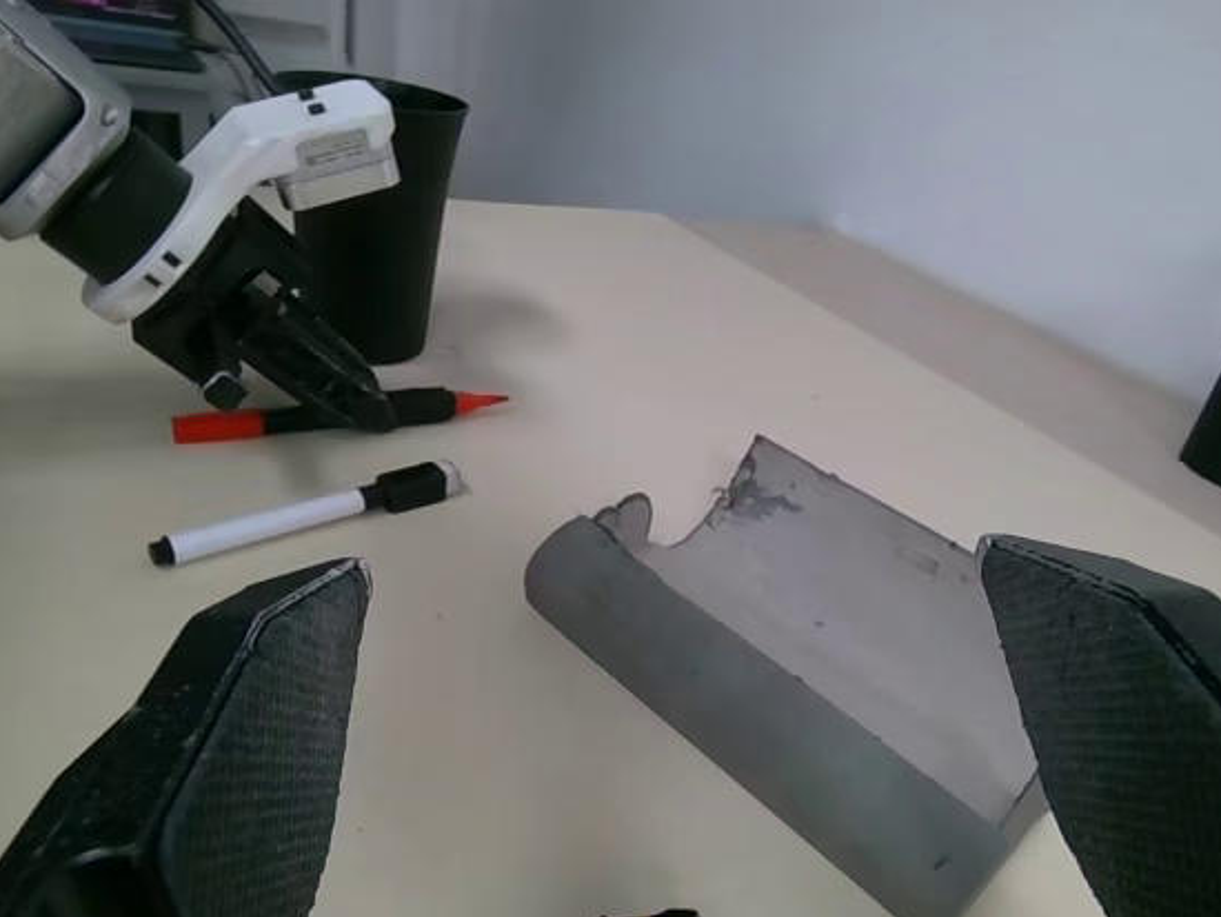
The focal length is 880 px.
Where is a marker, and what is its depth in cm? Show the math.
Position in the image: (416, 487)
Opposite edges: (148, 554), (461, 476)
Size in the image = √((461 - 148)² + (554 - 476)²) = 323 px
True size ≈ 11.3 cm
Distance = focal length × true size / size in the image = 880 × 11.3 / 323 = 30.8 cm
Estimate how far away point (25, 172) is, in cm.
25.8
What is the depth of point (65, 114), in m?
0.255
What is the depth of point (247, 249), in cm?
31.2
